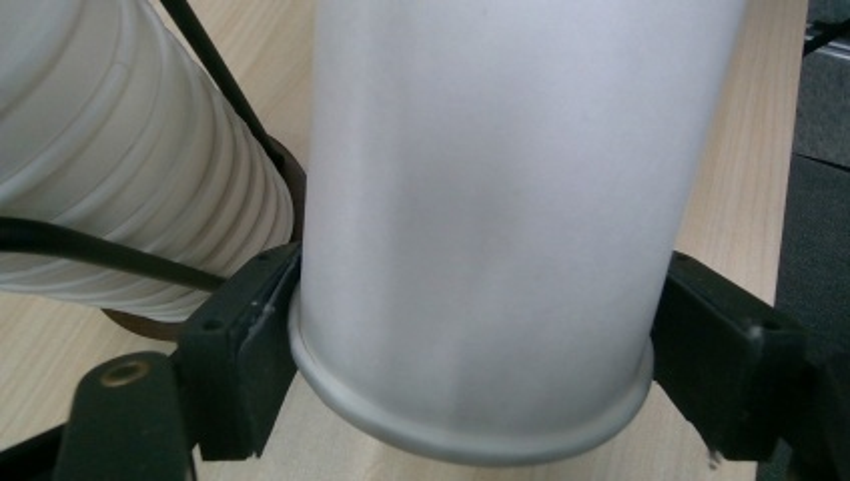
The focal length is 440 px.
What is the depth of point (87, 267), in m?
0.109
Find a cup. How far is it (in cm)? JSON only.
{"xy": [492, 219], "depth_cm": 5.6}
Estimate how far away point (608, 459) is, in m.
0.179
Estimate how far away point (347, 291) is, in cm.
6.5
